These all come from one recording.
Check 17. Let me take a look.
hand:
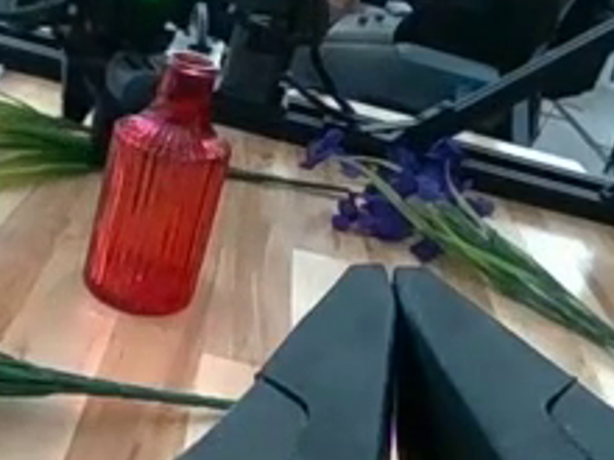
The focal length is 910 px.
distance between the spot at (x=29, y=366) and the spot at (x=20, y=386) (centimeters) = 1
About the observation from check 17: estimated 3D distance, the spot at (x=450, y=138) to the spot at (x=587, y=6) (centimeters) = 156
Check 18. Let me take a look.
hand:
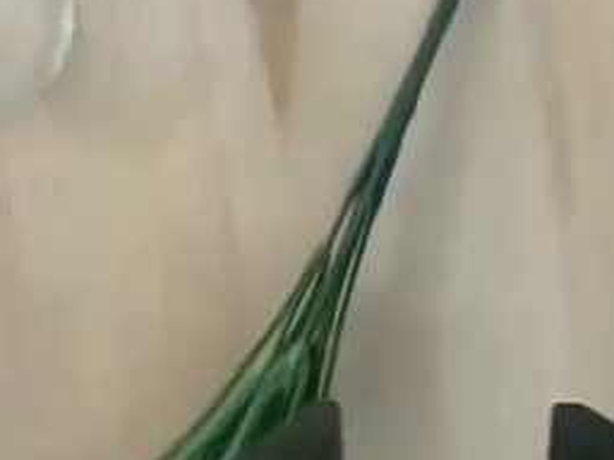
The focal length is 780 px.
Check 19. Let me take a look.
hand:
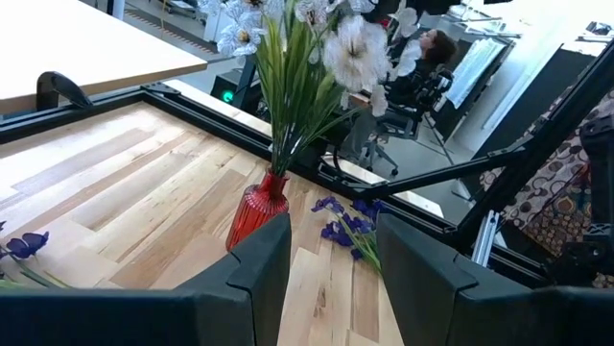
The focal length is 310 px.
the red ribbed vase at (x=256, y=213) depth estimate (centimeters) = 34
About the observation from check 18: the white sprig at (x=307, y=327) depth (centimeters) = 21
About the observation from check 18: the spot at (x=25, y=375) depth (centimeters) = 20
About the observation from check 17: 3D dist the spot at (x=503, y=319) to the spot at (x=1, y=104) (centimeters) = 35
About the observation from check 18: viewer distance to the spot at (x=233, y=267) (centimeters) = 21
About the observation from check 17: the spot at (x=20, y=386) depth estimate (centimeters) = 37
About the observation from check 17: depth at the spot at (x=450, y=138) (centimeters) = 77
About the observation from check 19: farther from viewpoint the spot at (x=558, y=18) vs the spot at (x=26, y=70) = spot at (x=558, y=18)
